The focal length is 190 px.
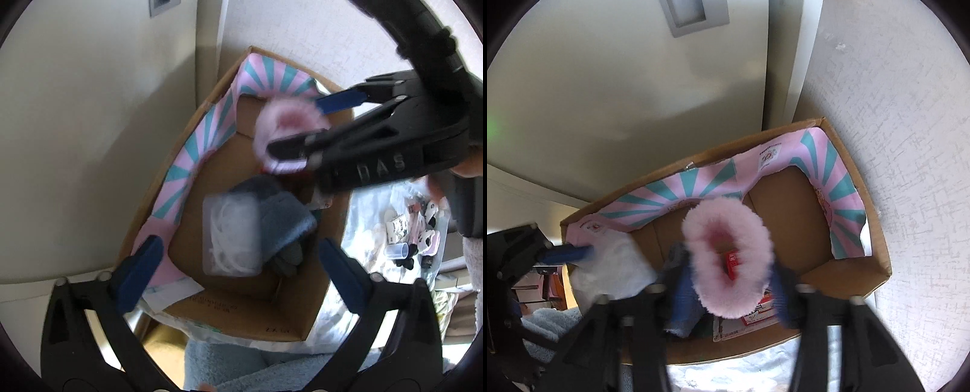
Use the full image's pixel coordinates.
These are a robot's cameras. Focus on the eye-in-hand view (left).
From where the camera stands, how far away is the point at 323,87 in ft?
0.74

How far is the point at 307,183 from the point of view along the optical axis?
0.779ft

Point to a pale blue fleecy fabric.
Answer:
(241, 371)

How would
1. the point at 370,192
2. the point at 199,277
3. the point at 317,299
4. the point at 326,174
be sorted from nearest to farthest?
the point at 326,174 < the point at 317,299 < the point at 199,277 < the point at 370,192

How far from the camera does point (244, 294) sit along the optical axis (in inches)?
8.72

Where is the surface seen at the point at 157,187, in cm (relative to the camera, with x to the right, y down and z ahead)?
(-7.6, -0.5, 15.9)

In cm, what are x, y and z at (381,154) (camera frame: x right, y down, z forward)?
(6.0, -1.7, 6.2)

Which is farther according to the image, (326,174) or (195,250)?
(195,250)

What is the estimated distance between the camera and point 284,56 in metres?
0.22

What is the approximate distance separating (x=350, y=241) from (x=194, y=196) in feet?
0.89

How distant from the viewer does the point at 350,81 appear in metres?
0.20

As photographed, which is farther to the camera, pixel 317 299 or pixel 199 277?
pixel 199 277

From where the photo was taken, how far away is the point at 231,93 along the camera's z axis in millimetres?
216

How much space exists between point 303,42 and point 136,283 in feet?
1.05

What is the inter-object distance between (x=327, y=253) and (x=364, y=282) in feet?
0.11

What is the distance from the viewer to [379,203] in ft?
1.04

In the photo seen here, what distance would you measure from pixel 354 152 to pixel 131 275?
0.12 meters

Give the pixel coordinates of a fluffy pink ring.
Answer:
[279,130]

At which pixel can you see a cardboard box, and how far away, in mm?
(211, 304), 168 mm

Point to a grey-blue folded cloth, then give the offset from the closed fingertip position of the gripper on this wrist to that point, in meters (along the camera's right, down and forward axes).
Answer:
(284, 211), offset (0.044, -0.017, 0.052)

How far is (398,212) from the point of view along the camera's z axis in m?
0.32
